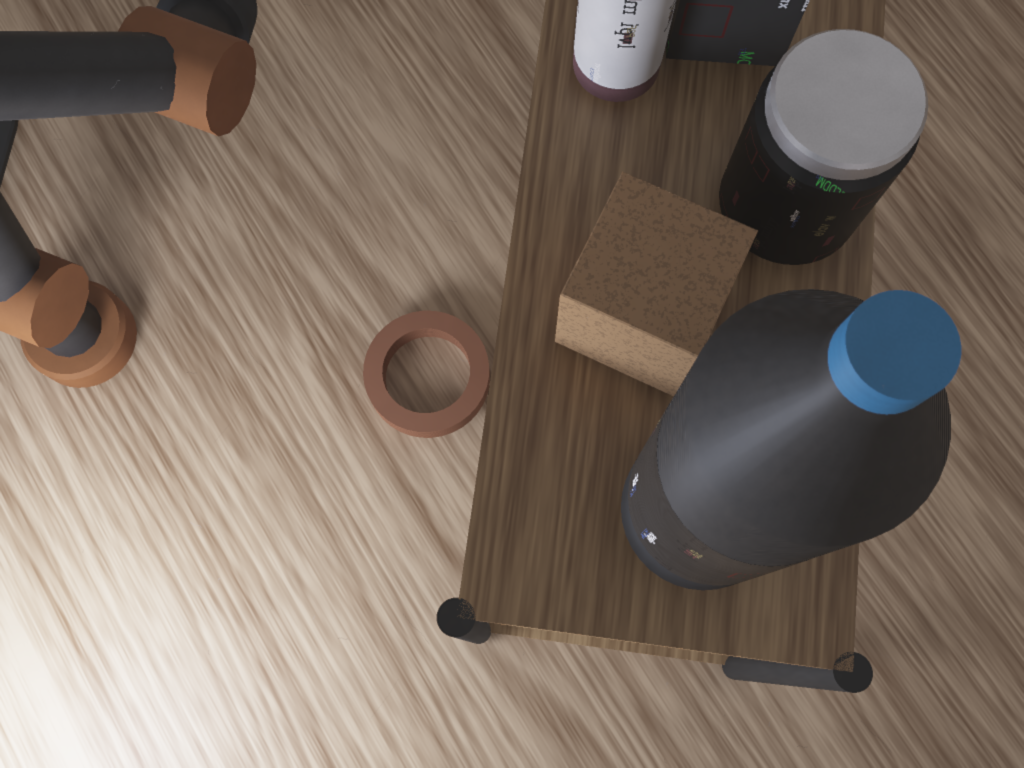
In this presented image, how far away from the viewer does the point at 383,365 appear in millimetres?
892

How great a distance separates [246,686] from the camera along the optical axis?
0.844 meters

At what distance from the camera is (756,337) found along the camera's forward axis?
0.325 m

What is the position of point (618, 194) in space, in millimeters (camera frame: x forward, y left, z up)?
(529, -55, 98)

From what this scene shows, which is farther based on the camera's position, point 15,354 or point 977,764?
point 15,354

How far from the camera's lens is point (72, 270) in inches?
30.98

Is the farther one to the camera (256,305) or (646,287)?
(256,305)

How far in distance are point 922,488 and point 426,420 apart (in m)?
0.585

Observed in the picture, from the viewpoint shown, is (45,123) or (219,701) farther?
(45,123)

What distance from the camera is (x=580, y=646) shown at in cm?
85.0

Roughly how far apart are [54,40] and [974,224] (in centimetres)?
77.5

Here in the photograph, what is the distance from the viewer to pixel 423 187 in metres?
0.957

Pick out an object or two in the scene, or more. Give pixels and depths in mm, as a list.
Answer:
- bottle (795, 436): 303 mm

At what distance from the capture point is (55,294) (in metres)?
0.777

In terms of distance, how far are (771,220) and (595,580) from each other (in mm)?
217

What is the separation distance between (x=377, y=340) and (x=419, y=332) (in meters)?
0.038

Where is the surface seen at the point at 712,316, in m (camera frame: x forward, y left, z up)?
(0.511, -0.100, 0.034)

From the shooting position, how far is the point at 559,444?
57.8 centimetres
